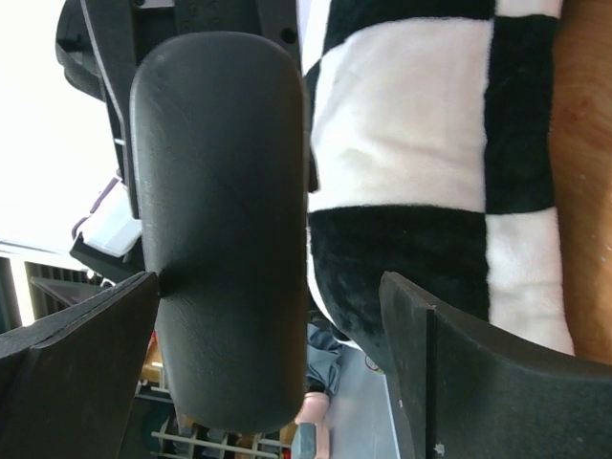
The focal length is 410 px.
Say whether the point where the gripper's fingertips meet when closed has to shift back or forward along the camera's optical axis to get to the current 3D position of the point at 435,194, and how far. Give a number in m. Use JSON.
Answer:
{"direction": "forward", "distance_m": 0.141}

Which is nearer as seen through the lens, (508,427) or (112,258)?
(508,427)

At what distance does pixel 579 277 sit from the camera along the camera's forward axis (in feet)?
0.945

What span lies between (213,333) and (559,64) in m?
0.364

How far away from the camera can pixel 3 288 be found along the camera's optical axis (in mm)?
3119

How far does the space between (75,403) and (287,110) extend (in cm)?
10.1

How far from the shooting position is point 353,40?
0.336 metres

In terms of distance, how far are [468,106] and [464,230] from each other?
8.7cm

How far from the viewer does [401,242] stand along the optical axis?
295 millimetres

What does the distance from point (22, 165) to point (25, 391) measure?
988 mm

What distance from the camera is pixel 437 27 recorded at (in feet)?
1.001

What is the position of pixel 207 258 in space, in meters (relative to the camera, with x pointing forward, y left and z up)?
(0.140, 0.034, -0.010)

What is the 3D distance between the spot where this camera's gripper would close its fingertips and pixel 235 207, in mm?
30

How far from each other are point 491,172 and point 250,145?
0.686ft

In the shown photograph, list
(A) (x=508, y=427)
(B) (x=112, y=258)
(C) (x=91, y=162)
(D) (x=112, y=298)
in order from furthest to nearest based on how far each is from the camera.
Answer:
(C) (x=91, y=162) → (B) (x=112, y=258) → (D) (x=112, y=298) → (A) (x=508, y=427)

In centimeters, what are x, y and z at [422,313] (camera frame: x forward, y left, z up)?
(10.6, -2.9, -2.1)

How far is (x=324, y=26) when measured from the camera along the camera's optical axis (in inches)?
15.49

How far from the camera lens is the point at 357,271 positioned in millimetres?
314

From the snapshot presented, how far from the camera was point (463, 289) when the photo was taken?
10.89 inches

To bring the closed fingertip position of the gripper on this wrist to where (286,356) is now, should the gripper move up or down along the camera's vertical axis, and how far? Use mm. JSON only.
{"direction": "down", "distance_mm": 30}

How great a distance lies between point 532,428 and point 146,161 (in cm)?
12.5

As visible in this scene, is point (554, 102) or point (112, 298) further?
point (554, 102)

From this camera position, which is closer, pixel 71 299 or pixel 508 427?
pixel 508 427

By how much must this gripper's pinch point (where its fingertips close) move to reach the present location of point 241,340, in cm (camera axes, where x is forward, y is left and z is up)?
(0.3, 1.0, -2.3)

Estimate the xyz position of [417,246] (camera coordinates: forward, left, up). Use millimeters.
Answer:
(291, -77, -12)

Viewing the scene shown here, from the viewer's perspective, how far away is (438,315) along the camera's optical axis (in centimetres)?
10.1

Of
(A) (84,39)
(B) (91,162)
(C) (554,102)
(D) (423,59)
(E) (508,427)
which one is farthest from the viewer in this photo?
(B) (91,162)
